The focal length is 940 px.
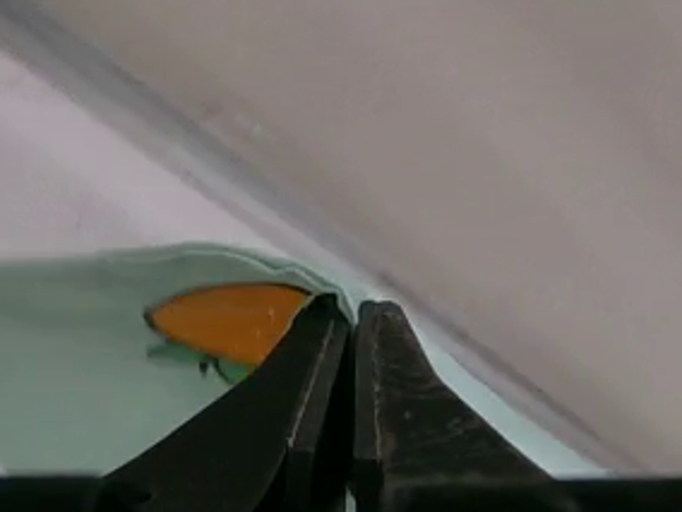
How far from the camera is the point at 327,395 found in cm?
10.6

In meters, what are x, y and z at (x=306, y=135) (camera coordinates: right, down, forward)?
(-0.022, -0.079, 0.614)

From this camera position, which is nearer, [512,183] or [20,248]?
[20,248]

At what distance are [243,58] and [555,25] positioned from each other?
0.618 ft

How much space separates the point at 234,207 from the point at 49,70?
14.4 cm

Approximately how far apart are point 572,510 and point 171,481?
5.1cm

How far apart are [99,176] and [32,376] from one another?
0.127m

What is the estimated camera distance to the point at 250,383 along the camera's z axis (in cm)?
10.6

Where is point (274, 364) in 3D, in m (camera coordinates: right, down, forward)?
(-0.008, 0.013, 0.113)

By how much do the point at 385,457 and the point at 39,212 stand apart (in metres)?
0.475

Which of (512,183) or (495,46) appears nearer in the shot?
(495,46)

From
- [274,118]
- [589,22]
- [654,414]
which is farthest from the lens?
[654,414]

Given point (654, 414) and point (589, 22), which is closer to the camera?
point (589, 22)

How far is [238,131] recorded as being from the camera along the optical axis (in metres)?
0.622

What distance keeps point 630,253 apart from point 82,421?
0.374m

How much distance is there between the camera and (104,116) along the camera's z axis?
0.580 m

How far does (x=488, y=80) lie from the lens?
543 mm

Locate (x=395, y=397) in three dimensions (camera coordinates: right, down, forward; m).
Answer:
(0.006, 0.015, 0.100)

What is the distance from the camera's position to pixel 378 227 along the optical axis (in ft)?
2.215

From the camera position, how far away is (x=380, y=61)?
0.548 metres

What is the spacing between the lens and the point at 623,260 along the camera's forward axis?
65.1 centimetres

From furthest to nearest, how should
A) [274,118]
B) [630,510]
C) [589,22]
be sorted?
[274,118] > [589,22] > [630,510]

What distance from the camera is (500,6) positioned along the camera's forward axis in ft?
1.634
